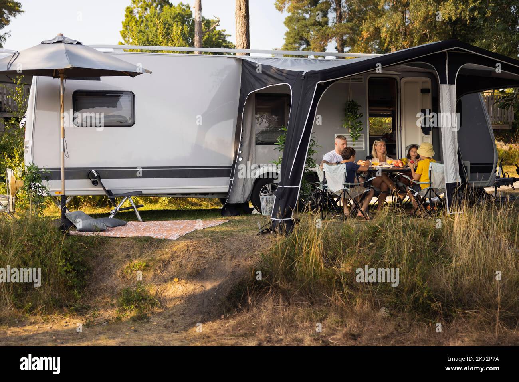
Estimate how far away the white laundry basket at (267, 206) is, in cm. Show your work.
Edges: (267, 194), (267, 216)
Actual span ≈ 35.7 cm
Span in the image = 216 - 194 = 22 px
Focal length ≈ 530 px
Distance = focal length · actual span / span in the image = 530 · 35.7 / 22 = 860.0 cm
